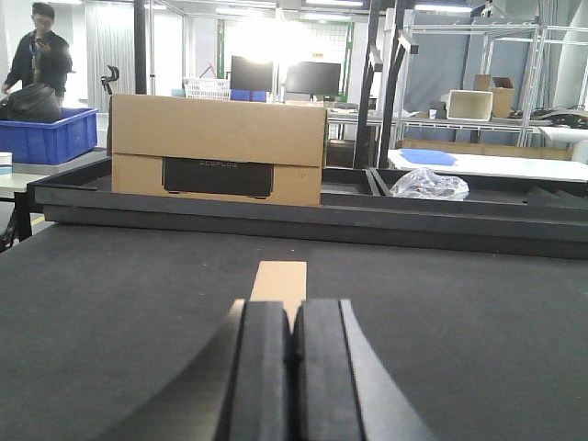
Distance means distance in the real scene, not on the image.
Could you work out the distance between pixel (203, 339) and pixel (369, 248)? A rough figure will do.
It's about 485 mm.
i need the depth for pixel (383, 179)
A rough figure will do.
Approximately 1981 mm.
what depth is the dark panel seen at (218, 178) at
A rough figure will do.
The depth is 1036 mm.
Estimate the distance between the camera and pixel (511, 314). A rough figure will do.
Pixel (511, 314) sits about 747 mm away.
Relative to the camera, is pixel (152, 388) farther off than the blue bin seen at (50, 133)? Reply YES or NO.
NO
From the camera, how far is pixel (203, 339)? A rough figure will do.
Roughly 628 mm.
